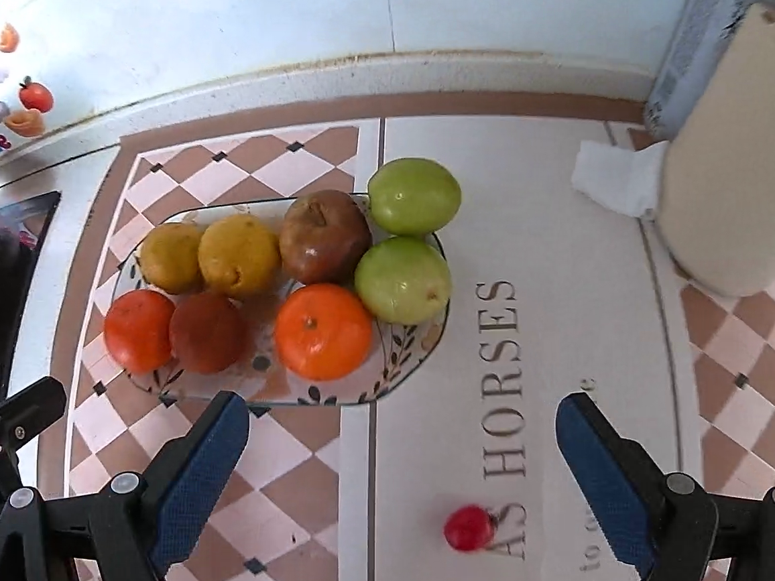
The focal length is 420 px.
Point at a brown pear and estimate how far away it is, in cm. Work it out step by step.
Pixel: (325, 236)
Endpoints: (324, 189), (326, 283)
Span in the image = sqrt((326 - 324)^2 + (283 - 189)^2) = 94 px
Physical span ≈ 6.3 cm
Depth = focal length * physical span / span in the image = 420 * 6.3 / 94 = 28.1 cm
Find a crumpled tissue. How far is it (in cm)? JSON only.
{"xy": [619, 179], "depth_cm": 32.1}
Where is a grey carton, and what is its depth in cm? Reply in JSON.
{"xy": [706, 29], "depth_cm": 22.0}
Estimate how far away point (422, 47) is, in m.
0.35
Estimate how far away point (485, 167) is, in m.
0.35
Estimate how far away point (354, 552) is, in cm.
23.3
